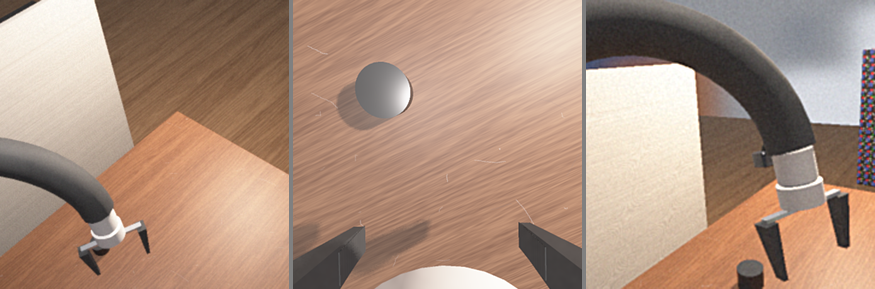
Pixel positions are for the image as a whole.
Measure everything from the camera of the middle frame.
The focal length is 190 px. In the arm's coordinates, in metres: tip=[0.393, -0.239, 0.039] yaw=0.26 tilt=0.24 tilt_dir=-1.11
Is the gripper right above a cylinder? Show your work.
Cylinder: at (383, 90)
Spot straight below the gripper: (437, 187)
Error right in the image ≈ -0.043 m
Error up in the image ≈ 0.103 m
Image right, in the arm's axes = (cos(yaw), sin(yaw)) = (cos(0.26), sin(0.26)) = (0.966, 0.257)
Image up, in the arm's axes = (-sin(yaw), cos(yaw)) = (-0.257, 0.966)
Move = error right * image right + error up * image up = -0.043 * (0.966, 0.257) + 0.103 * (-0.257, 0.966) = (-0.068, 0.088) m
Target = tip + move = (0.393, -0.239) + (-0.068, 0.088) = (0.325, -0.151) m
Length of the move = sqrt((-0.068)^2 + 0.088^2) = 0.111 m
Lined up (within 0.02 m)? 0.111 >= 0.02, so no
